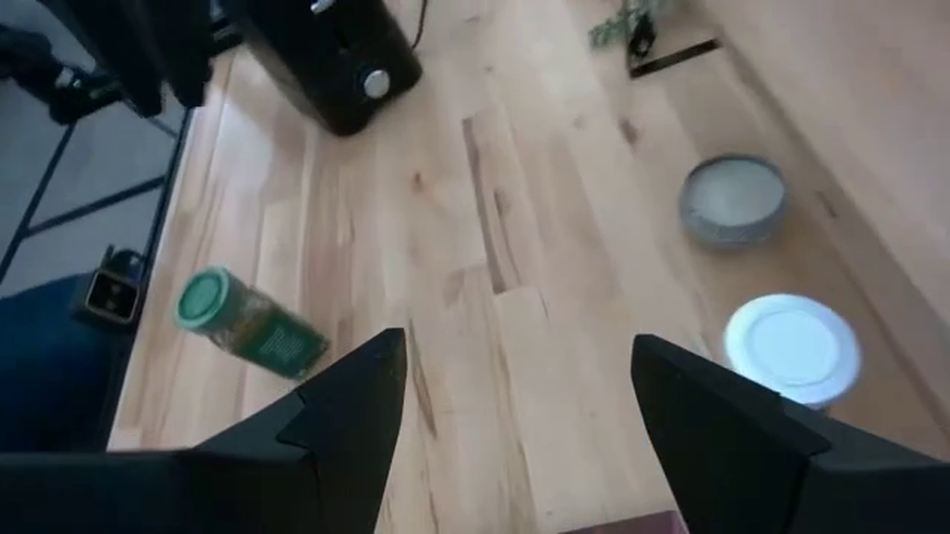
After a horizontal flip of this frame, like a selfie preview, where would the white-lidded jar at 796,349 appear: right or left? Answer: Left
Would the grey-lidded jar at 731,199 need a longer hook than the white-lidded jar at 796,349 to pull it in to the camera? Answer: Yes
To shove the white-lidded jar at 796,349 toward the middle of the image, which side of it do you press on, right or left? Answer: Right
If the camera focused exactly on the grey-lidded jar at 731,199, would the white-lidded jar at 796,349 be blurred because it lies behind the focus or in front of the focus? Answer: In front of the focus
